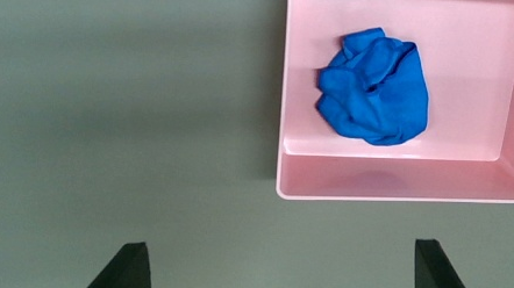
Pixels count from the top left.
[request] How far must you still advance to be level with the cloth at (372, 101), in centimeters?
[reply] 37.8 cm
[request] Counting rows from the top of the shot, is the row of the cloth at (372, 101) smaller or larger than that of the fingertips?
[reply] smaller
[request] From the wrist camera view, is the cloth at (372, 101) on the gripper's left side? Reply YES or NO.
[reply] NO
